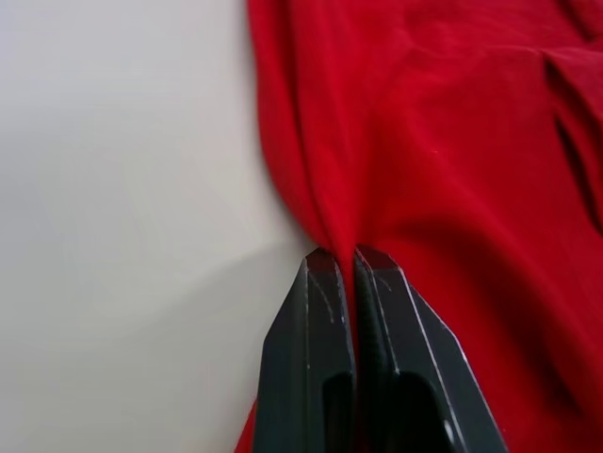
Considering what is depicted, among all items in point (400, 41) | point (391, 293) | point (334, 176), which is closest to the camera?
point (391, 293)

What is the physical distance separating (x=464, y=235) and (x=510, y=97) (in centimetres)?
6.9

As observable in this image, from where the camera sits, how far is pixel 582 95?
0.141 meters

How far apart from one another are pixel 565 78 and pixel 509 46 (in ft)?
0.083

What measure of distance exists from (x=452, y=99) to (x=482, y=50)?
3.3 cm

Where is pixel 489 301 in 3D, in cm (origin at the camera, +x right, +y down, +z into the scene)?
(4.9, 2.0, 9.7)

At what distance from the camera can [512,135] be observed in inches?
5.14

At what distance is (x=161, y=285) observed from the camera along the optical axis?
0.091 metres

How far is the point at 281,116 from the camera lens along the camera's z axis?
0.338ft

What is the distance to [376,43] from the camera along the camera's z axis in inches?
5.09

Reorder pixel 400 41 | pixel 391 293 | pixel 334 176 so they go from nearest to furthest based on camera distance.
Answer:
pixel 391 293 < pixel 334 176 < pixel 400 41

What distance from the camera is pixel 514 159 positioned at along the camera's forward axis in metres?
0.128

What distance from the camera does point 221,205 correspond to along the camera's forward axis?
10.2 centimetres

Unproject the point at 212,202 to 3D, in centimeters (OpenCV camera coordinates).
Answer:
(-2.5, -0.6, 10.2)

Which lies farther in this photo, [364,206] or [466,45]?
[466,45]

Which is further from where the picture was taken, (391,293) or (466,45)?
(466,45)

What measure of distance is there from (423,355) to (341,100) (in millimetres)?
77

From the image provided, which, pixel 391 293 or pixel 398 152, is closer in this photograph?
pixel 391 293

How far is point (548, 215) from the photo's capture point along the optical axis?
0.392 ft

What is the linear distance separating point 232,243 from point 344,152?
39 millimetres

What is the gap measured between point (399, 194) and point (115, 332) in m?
0.080

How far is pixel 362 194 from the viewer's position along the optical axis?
0.102 m

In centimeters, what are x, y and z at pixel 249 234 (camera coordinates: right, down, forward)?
(-1.4, 0.2, 10.1)
